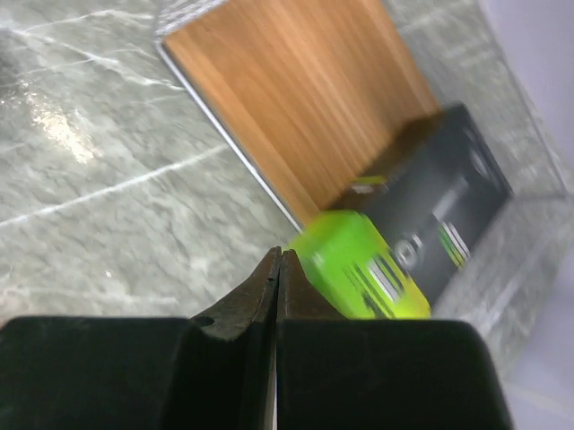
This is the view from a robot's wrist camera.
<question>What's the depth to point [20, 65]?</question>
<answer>roughly 0.204 metres</answer>
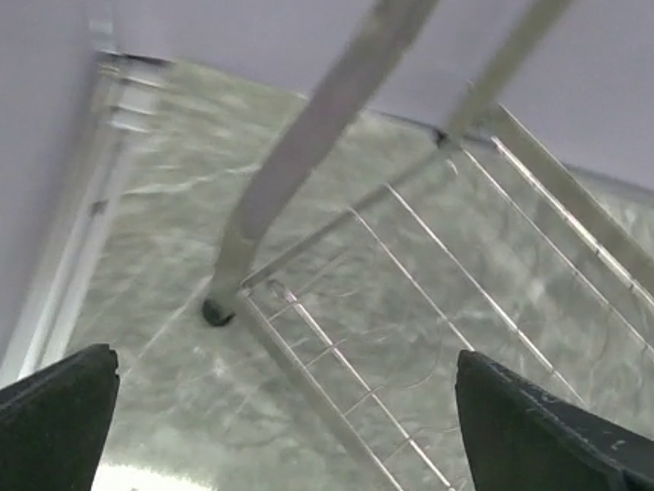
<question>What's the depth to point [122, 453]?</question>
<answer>roughly 0.361 metres</answer>
